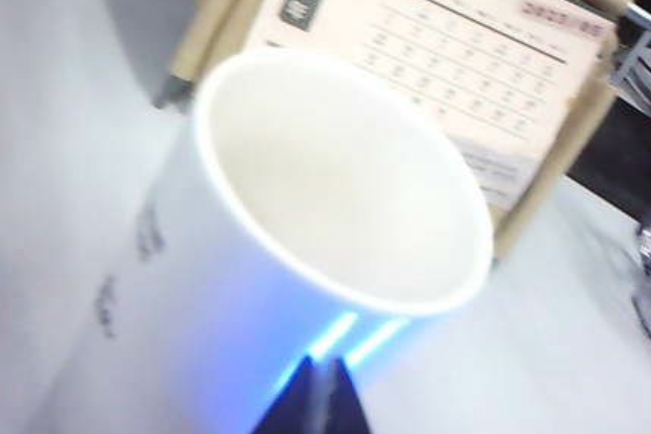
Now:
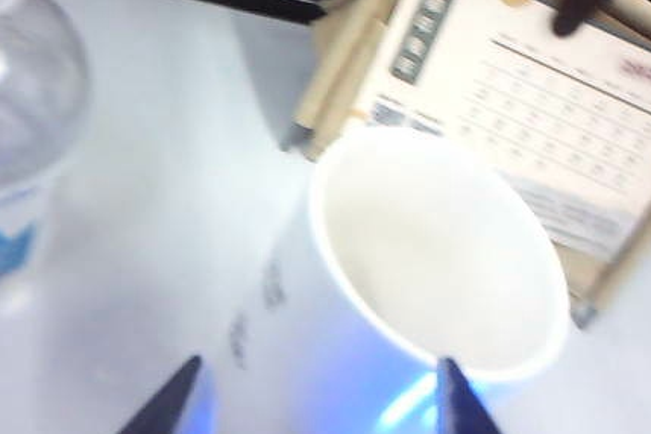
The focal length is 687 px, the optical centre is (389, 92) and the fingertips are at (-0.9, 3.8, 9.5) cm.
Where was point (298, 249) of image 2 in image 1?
[181, 182]
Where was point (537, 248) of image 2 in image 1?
[457, 176]
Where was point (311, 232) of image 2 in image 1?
[199, 159]
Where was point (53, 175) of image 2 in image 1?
out of view
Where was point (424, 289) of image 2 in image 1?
[328, 235]
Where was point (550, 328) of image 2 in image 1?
[475, 257]
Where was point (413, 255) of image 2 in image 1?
[315, 199]
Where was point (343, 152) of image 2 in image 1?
[235, 71]
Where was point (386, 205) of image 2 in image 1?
[284, 142]
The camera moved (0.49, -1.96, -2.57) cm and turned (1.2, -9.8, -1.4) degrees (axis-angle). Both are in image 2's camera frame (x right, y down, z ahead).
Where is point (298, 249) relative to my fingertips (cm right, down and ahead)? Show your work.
Match in image 1: (181, 182)
Lens distortion: small
With the camera's turn undone = (181, 182) rotated by (-1.2, 9.8, 1.4) degrees = (301, 190)
Shift in y = 190 - 249 = -59 px
Pixels from centre = 190 - 92 = 98 px
Depth = (focal length × move down - pixels from centre × move ahead) / shift = (687 × (-1.96) - 98 × (-2.57)) / (-59) = (-1346.52 - (-251.86)) / (-59) = -1094.66 / (-59) = 18.6 cm
Right of the camera = (x - centre x) × depth / focal length = (298 - 389) × 18.6 / 687 = -2.5 cm
Down from the camera = (y - centre y) × depth / focal length = (249 - 92) × 18.6 / 687 = 4.3 cm
From the fingertips = (right, down, depth) - fingertips = (-2.5, 4.3, 18.6) - (-0.9, 3.8, 9.5) = (-1.6, 0.5, 9.1) cm
Is that point where the fingertips would close? no
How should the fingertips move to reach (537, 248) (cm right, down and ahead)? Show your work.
Match in image 1: (457, 176)
Lens distortion: small
With the camera's turn undone = (457, 176) rotated by (-1.2, 9.8, 1.4) degrees = (577, 197)
Shift in y = 197 - 248 = -51 px
Pixels from centre = 197 - 92 = 105 px
Depth = (focal length × move down - pixels from centre × move ahead) / shift = (687 × (-1.96) - 105 × (-2.57)) / (-51) = (-1346.52 - (-269.85)) / (-51) = -1076.67 / (-51) = 21.1 cm
Right of the camera = (x - centre x) × depth / focal length = (537 - 389) × 21.1 / 687 = 4.5 cm
Down from the camera = (y - centre y) × depth / focal length = (248 - 92) × 21.1 / 687 = 4.8 cm
From the fingertips = (right, down, depth) - fingertips = (4.5, 4.8, 21.1) - (-0.9, 3.8, 9.5) = (5.4, 1.0, 11.6) cm
Is that point where the fingertips would close? no
